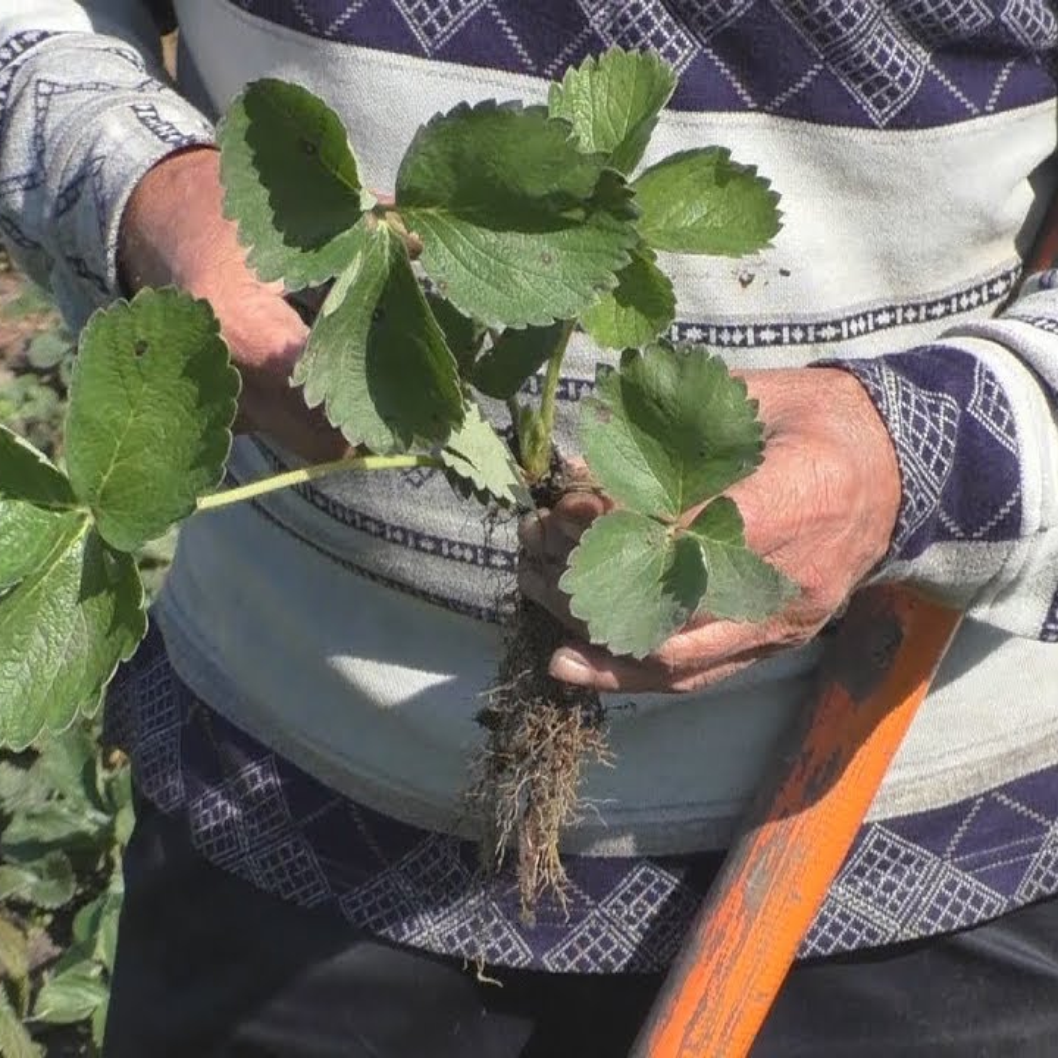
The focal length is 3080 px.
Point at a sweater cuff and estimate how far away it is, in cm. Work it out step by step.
Location: (948, 454)
Edge pixels: (920, 347), (982, 581)
Size in pixels = sqrt((982 - 920)**2 + (581 - 347)**2) = 242 px
Actual size ~ 8.2 cm
Distance from the camera = focal length * actual size / size in pixels = 3080 * 8.2 / 242 = 104.4 cm
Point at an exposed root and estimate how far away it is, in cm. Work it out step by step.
Location: (534, 757)
Edge pixels: (531, 919), (538, 607)
Size in pixels = sqrt((538 - 531)**2 + (919 - 607)**2) = 312 px
Actual size ~ 10.9 cm
Distance from the camera = focal length * actual size / size in pixels = 3080 * 10.9 / 312 = 107.6 cm
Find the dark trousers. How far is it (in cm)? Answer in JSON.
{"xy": [828, 1004], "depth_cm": 123.0}
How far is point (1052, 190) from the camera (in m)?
1.20
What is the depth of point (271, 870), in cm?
123.5
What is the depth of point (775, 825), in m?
1.15
